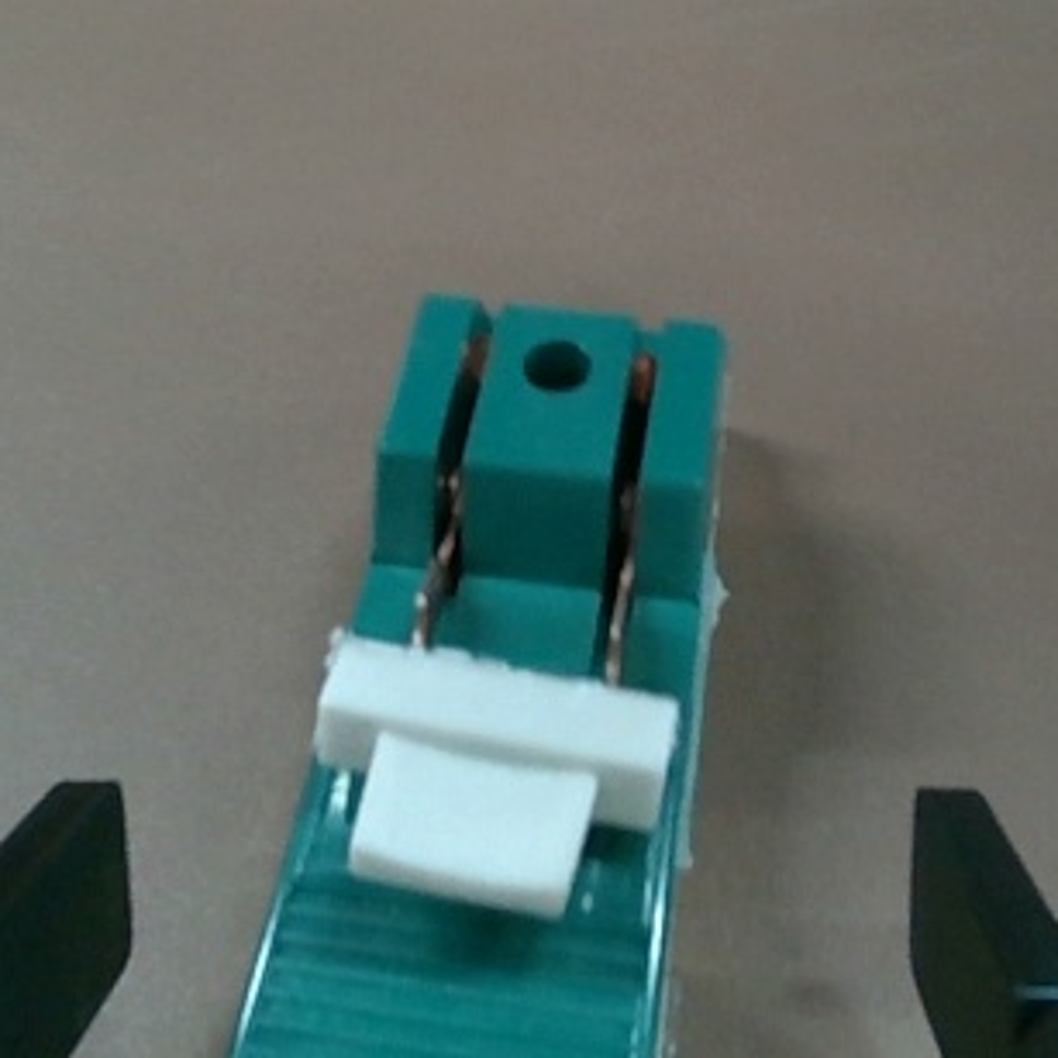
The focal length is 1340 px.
longest side of the white lever near [484, 763]: 0.04 metres
nearest to cam (the white lever near [484, 763]|the switch near [529, 487]): The white lever
